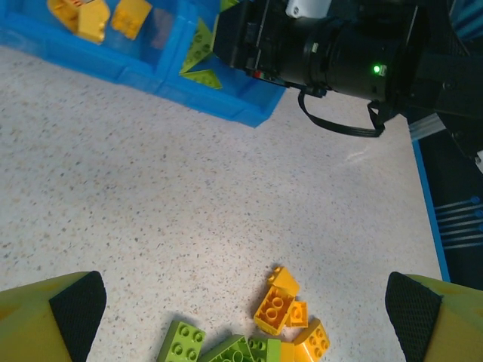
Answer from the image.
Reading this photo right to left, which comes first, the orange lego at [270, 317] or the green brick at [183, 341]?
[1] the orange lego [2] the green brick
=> 1
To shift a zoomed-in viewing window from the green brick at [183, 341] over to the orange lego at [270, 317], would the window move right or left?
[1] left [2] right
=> 2
